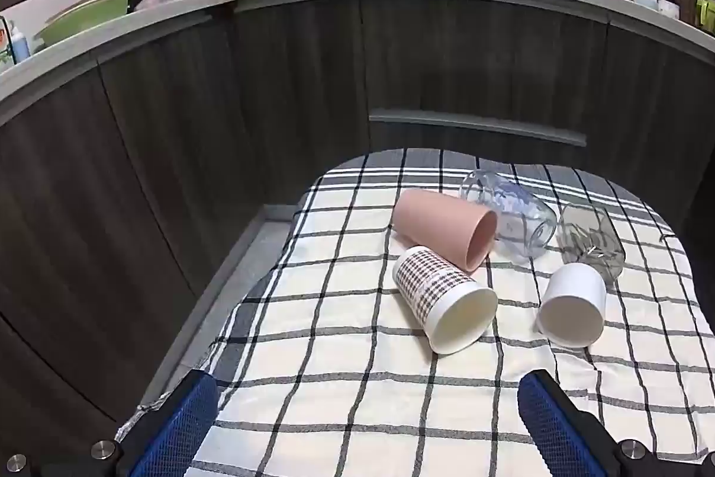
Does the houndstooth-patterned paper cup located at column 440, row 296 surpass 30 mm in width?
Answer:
yep
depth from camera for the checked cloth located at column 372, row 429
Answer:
275 mm
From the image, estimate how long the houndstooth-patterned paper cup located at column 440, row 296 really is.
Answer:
103 mm
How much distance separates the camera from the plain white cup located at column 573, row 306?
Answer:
287 mm
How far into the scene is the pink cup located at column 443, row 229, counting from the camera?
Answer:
373 mm
